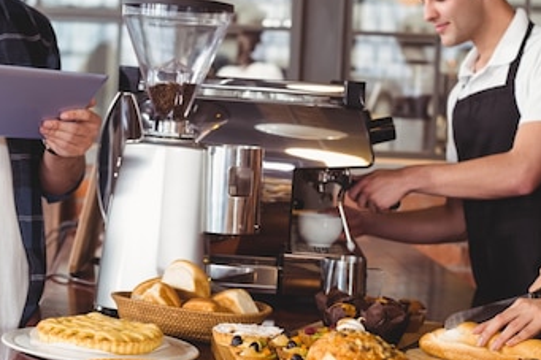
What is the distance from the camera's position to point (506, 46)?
290 cm

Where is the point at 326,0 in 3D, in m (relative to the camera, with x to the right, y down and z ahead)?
(0.20, -0.66, 4.48)

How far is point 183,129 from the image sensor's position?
216 centimetres

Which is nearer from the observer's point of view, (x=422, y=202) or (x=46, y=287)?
(x=46, y=287)

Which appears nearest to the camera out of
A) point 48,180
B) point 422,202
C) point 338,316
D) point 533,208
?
point 338,316

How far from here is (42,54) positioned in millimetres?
2371

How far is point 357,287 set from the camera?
7.32ft

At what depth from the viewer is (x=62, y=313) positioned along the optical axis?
7.21 feet

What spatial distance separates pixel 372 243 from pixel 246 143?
1.50 metres

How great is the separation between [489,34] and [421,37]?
4.97ft

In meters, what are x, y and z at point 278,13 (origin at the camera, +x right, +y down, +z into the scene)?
(0.03, -0.62, 4.52)

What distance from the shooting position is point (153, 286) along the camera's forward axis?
1.90 metres

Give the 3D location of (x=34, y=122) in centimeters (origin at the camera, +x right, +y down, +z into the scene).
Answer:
(-41, -10, 211)

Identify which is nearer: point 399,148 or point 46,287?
point 46,287

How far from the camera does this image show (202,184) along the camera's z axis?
6.77 ft

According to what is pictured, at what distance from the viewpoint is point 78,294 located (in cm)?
244

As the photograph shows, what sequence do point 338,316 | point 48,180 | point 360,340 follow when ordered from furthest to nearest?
point 48,180, point 338,316, point 360,340

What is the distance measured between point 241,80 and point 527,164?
71 cm

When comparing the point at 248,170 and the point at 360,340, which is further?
the point at 248,170

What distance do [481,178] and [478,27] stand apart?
0.46 m

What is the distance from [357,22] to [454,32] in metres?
1.53

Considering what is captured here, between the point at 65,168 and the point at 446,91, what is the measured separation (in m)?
2.52

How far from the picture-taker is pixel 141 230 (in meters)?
2.04
